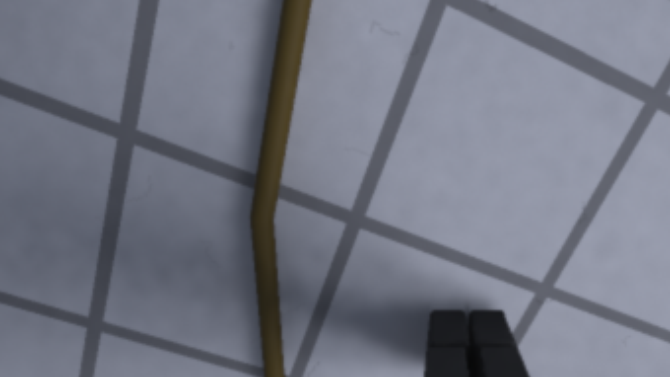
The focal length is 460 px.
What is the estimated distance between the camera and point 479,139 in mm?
106

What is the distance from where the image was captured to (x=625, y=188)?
0.103 metres

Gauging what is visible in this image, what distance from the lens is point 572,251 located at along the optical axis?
0.110m

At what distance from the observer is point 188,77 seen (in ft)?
0.374

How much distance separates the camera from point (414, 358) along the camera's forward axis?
126 mm

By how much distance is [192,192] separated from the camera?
12.2 cm
